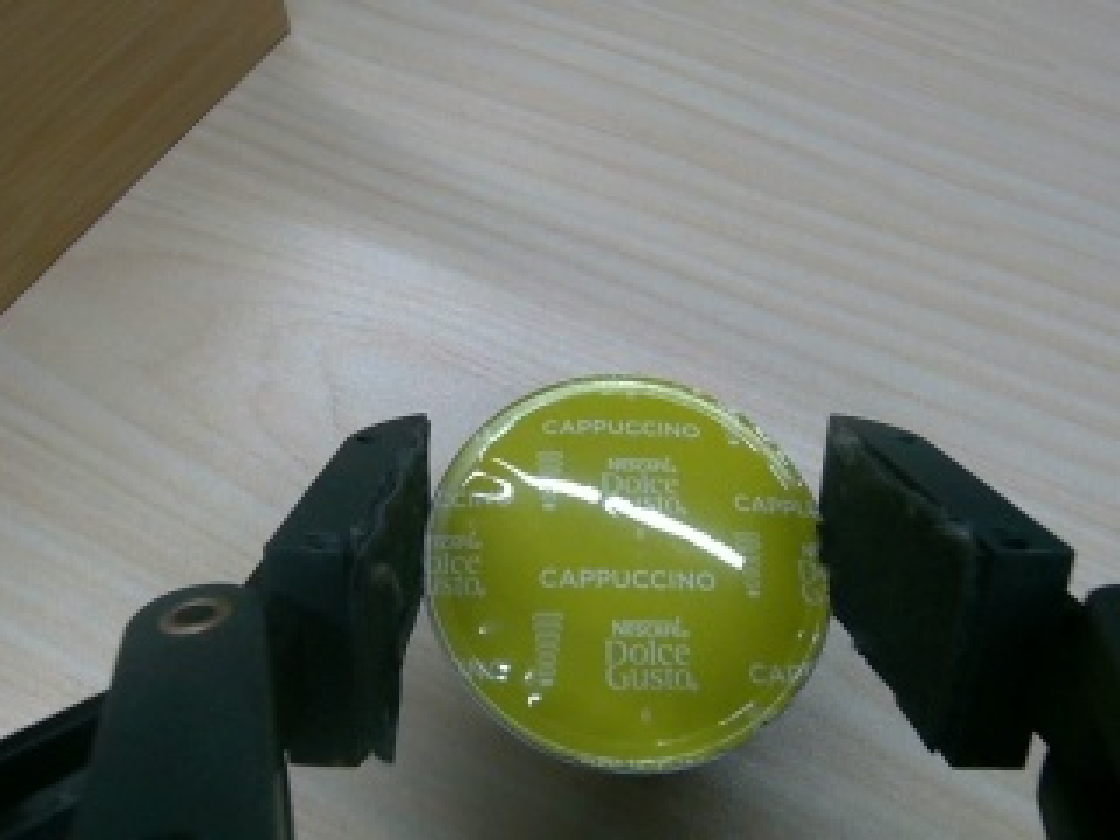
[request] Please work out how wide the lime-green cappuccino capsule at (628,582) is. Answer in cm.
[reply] The lime-green cappuccino capsule at (628,582): about 4.4 cm.
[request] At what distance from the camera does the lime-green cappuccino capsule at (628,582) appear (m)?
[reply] It's roughly 0.082 m from the lens.
